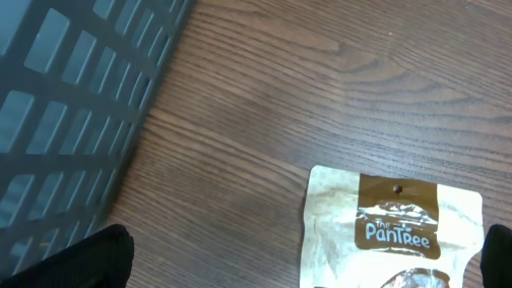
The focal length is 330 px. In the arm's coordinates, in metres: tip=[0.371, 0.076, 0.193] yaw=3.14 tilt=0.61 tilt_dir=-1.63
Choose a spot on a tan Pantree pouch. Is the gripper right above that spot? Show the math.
Tan Pantree pouch: pixel (394, 239)
Spot straight below the gripper: (290, 198)
Gap right in the picture ≈ 0.086 m
Gap up in the picture ≈ -0.032 m
Picture right, in the arm's axes = (cos(yaw), sin(yaw)) = (cos(3.14), sin(3.14)) = (-1.000, 0.002)
Picture up, in the arm's axes = (-sin(yaw), cos(yaw)) = (-0.002, -1.000)
Move = gap right × picture right + gap up × picture up = 0.086 × (-1.000, 0.002) + (-0.032) × (-0.002, -1.000) = (-0.086, 0.032) m
Target = tip + move = (0.371, 0.076) + (-0.086, 0.032) = (0.285, 0.108) m
Distance to move = √((-0.086)² + 0.032²) = 0.092 m
Lined up (within 0.02 m)? 0.092 ≥ 0.02, so no
